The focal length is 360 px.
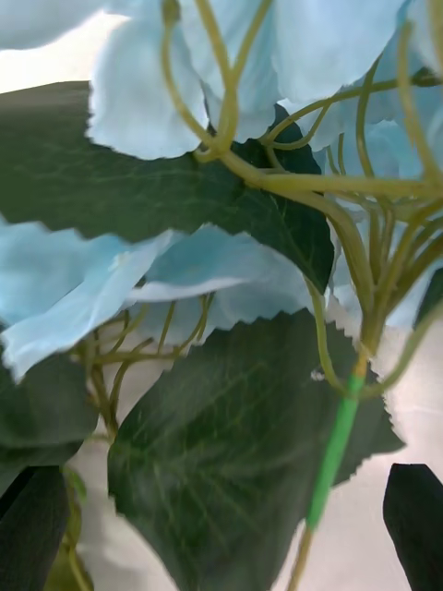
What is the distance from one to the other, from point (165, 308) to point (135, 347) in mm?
22

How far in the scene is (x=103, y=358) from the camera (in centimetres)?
15.5

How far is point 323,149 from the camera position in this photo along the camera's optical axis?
0.403 ft

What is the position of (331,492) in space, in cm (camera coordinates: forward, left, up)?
(14.4, -4.6, -7.9)

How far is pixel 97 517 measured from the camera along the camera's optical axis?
0.17 meters

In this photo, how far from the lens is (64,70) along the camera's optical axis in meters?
0.14

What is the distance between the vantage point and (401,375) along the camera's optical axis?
130 millimetres

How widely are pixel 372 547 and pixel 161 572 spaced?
96 millimetres

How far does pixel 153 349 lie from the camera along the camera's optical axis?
0.491 ft

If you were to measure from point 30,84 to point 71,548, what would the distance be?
0.21 m

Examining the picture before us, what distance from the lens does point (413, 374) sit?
129 millimetres

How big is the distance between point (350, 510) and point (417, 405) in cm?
5.1

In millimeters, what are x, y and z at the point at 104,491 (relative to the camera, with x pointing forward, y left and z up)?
(167, 52, -91)

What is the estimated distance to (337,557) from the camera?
149mm

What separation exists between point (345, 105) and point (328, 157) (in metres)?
0.02

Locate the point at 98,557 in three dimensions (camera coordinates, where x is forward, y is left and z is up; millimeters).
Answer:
(175, 58, -127)

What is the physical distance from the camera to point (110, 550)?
17.3cm
